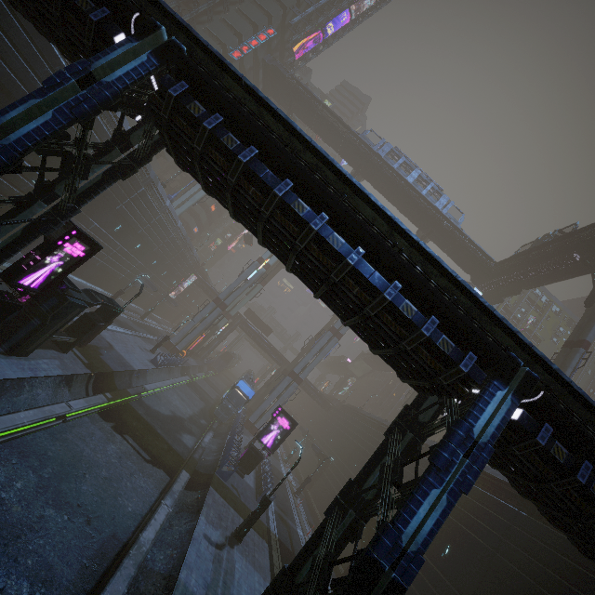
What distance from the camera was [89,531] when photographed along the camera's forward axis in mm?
10734

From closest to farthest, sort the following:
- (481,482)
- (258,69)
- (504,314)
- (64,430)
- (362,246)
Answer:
(362,246), (64,430), (481,482), (258,69), (504,314)

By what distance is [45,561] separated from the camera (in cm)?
876

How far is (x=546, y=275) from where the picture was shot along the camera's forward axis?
39250 mm

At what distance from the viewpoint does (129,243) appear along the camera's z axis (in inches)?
1463

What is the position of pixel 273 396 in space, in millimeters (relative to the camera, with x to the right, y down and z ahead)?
(-3359, 14030, 42156)

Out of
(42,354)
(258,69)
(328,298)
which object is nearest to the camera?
(328,298)

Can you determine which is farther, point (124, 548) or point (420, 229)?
point (420, 229)

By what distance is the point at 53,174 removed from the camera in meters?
23.2

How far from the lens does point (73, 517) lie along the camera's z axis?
35.0 ft

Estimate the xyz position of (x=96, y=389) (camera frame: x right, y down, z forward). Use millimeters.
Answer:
(-12696, 5776, 18766)

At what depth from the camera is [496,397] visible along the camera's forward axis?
7691 millimetres

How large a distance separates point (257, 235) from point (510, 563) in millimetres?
22422

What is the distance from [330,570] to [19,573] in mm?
8387

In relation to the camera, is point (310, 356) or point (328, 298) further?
point (310, 356)

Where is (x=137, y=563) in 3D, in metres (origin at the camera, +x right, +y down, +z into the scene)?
(-5.51, 9.15, 10.22)

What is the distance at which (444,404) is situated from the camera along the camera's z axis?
28.1ft

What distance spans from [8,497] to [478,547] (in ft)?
79.0

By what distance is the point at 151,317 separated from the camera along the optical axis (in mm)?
53906

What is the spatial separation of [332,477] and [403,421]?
3536 cm

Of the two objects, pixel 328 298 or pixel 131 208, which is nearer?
pixel 328 298

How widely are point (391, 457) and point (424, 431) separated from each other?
5.56ft

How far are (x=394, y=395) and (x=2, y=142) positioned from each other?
71.0 metres
